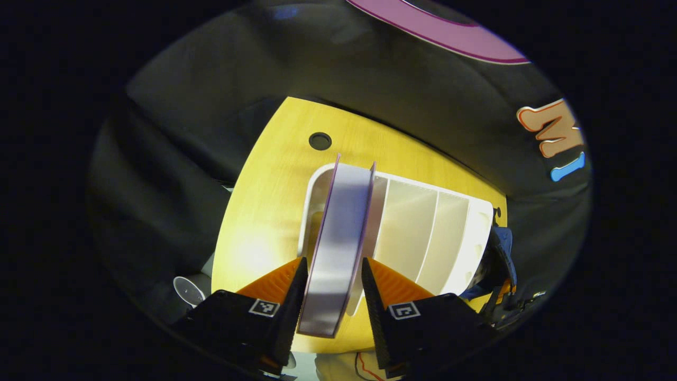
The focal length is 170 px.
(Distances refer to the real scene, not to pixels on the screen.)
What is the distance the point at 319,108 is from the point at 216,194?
1.779 feet

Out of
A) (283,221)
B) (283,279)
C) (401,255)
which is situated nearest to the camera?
(283,279)

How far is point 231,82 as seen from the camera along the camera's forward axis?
24.1 cm

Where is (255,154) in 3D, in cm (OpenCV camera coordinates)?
(-19.6, -10.3, 35.6)

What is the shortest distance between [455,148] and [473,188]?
8.73 inches

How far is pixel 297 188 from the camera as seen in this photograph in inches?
14.11

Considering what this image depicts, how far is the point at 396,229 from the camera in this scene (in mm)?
290

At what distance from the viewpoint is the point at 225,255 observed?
0.897 ft

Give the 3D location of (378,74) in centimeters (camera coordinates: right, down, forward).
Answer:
(7.8, -26.0, 24.5)

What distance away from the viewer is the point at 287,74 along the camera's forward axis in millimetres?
288

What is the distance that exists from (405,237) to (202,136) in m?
0.588

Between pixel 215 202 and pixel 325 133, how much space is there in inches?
21.55

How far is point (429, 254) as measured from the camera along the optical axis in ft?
0.922

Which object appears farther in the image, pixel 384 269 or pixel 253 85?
pixel 253 85

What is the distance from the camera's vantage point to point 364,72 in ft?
0.813

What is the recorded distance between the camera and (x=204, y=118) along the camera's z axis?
0.955 ft

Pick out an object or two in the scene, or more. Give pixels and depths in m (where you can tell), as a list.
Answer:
- white ribbed bookshelf (423, 228): 0.218 m
- pale book (339, 243)
